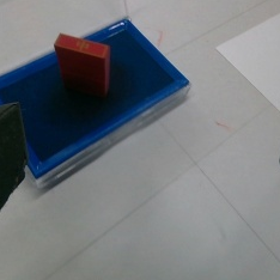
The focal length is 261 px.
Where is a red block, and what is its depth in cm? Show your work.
Location: (82, 64)
Edge pixels: (57, 59), (109, 72)
Span in pixels = sqrt((109 - 57)^2 + (72 - 59)^2) = 54 px
Actual span ≈ 3.4 cm
Distance = focal length * actual span / span in pixels = 261 * 3.4 / 54 = 16.4 cm
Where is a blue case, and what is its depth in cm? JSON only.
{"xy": [55, 128], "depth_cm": 17.7}
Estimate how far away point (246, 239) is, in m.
0.17
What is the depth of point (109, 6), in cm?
25.6
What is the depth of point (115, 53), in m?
0.21
